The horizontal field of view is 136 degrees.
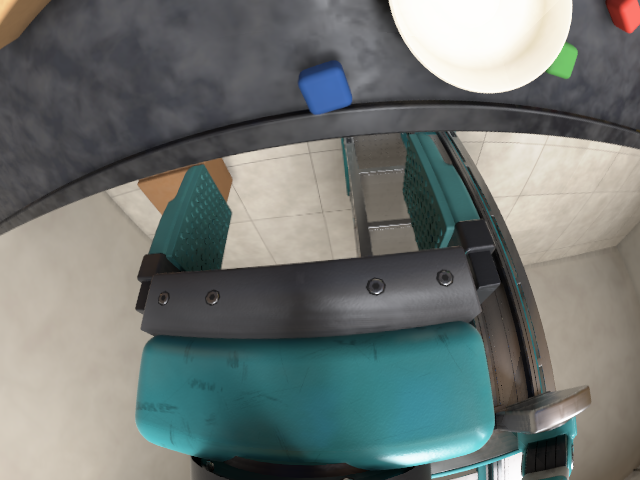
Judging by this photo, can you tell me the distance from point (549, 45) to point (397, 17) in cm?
16.1

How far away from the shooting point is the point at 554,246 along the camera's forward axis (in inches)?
89.54

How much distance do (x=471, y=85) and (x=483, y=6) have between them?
9.3cm

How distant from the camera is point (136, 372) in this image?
5.086 ft

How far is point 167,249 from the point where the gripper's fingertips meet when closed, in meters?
0.073

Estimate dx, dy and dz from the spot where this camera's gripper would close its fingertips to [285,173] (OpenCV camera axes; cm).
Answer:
(-19.1, -34.8, 136.7)

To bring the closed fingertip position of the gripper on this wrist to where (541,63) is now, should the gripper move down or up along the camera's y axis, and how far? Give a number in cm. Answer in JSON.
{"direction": "up", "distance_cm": 13.6}

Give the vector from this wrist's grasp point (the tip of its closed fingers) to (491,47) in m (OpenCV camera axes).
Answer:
(0.178, -0.162, 0.054)

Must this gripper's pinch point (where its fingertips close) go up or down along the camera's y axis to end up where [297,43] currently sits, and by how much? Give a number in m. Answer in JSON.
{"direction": "up", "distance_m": 0.158}

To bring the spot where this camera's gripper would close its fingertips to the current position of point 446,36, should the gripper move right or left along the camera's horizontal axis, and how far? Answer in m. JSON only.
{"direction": "right", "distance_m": 0.126}

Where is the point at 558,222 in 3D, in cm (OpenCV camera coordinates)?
(232.9, -17.1, 189.7)

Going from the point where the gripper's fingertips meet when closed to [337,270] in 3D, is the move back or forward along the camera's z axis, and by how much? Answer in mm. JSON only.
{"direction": "back", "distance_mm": 60}

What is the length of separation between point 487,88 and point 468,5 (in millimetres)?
88

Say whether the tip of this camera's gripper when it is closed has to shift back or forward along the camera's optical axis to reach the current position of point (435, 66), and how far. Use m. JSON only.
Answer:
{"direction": "forward", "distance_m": 0.054}

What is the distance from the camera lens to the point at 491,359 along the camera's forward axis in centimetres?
55.7

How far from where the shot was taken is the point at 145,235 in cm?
193.6

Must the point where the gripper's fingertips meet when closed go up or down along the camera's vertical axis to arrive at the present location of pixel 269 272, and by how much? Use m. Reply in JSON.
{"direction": "down", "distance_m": 0.040}

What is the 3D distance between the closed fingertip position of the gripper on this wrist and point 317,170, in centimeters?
140.3

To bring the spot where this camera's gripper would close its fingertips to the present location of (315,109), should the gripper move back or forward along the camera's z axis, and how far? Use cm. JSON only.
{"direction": "forward", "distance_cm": 11.4}

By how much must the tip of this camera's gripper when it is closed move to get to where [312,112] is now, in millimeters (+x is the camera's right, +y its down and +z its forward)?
(-2, -95, 119)
